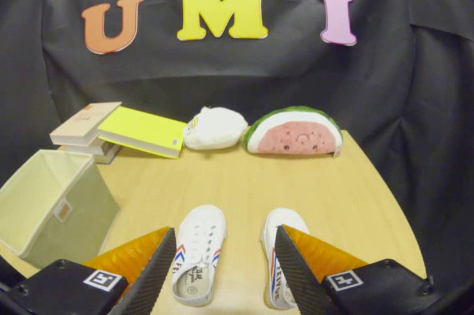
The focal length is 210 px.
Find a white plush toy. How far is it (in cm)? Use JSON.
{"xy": [212, 132], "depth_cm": 58.0}
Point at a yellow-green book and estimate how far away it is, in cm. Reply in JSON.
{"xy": [135, 129], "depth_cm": 58.0}
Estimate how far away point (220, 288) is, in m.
0.245
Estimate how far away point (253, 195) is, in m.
0.455
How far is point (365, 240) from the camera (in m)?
0.295
